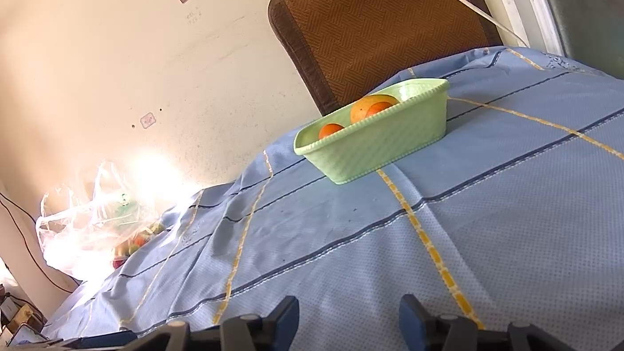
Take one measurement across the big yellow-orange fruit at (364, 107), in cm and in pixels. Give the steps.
Actual span ≈ 5.0 cm
Opposite edges: (350, 114), (390, 95)
Apparent span = √((390 - 350)² + (114 - 95)²) = 44 px
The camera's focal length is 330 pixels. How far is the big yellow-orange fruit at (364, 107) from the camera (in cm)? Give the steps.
Depth = focal length · actual span / apparent span = 330 · 5.0 / 44 = 37.5 cm
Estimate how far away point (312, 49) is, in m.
0.51
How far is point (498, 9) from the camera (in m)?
0.50
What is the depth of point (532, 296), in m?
0.13
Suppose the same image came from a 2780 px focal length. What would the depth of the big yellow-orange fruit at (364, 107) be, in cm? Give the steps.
Depth = focal length · actual span / apparent span = 2780 · 5.0 / 44 = 315.9 cm
